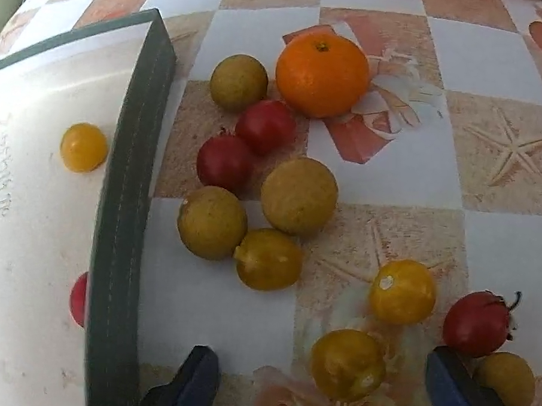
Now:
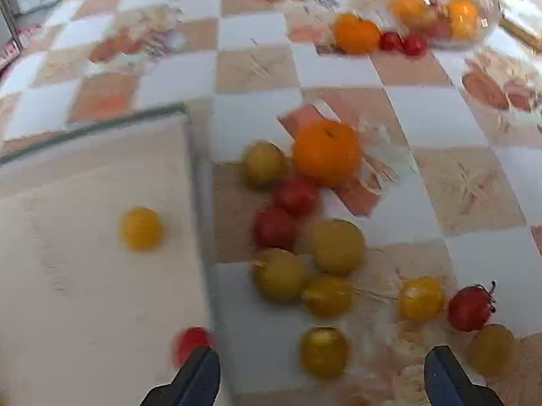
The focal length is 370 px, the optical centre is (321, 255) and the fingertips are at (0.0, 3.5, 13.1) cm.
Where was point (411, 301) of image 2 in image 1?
[384, 295]
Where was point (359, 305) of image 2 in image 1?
[317, 280]
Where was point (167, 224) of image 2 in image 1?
[108, 143]
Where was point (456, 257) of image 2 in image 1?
[473, 241]
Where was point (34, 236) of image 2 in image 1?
out of view
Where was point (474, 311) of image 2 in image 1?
[481, 330]
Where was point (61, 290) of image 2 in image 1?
[4, 209]
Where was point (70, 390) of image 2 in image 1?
out of view
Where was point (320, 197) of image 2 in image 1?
[301, 130]
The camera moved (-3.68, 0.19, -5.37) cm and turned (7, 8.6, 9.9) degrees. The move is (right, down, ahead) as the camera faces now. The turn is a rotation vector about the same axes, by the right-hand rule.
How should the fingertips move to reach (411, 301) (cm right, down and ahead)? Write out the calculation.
Same point in image 1: (384, 295)
Lens distortion: small
Corrected for the turn = (384, 295) rotated by (-7, -8.6, -9.9) degrees = (339, 334)
Parallax in x = 339 - 411 = -72 px
Pixels from centre = 339 - 321 = 18 px
Depth = (focal length × move right - pixels from centre × move ahead) / parallax = (370 × (-3.68) - 18 × (-5.37)) / (-72) = (-1361.6 - (-96.66)) / (-72) = -1264.94 / (-72) = 17.6 cm
Right of the camera ≈ 4.4 cm
Down from the camera ≈ 2.3 cm
Offset = (right, down, depth) - fingertips = (4.4, 2.3, 17.6) - (0.0, 3.5, 13.1) = (4.4, -1.2, 4.5) cm
Between the fingers? no
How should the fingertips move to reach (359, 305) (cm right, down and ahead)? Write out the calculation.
Same point in image 1: (317, 280)
Lens distortion: small
Corrected for the turn = (317, 280) rotated by (-7, -8.6, -9.9) degrees = (269, 332)
Parallax in x = 269 - 359 = -90 px
Pixels from centre = 269 - 321 = -52 px
Depth = (focal length × move right - pixels from centre × move ahead) / parallax = (370 × (-3.68) - (-52) × (-5.37)) / (-90) = (-1361.6 - 279.24) / (-90) = -1640.84 / (-90) = 18.2 cm
Right of the camera = (x - centre x) × depth / focal length = (359 - 321) × 18.2 / 370 = 1.9 cm
Down from the camera = (y - centre y) × depth / focal length = (305 - 255) × 18.2 / 370 = 2.5 cm
Offset = (right, down, depth) - fingertips = (1.9, 2.5, 18.2) - (0.0, 3.5, 13.1) = (1.9, -1.0, 5.1) cm
Between the fingers? no
